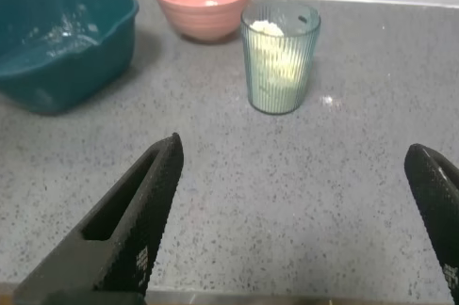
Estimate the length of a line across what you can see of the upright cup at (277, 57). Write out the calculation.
Actual span ≈ 7.7 cm
Edges: (244, 57), (313, 57)
Apparent span = 313 - 244 = 69 px
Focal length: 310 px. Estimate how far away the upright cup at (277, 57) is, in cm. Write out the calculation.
Depth = focal length * actual span / apparent span = 310 * 7.7 / 69 = 34.6 cm
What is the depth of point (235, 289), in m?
0.25
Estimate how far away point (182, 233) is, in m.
0.28
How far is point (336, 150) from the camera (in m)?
0.35
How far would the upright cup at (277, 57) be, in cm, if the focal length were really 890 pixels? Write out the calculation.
Depth = focal length * actual span / apparent span = 890 * 7.7 / 69 = 99.3 cm
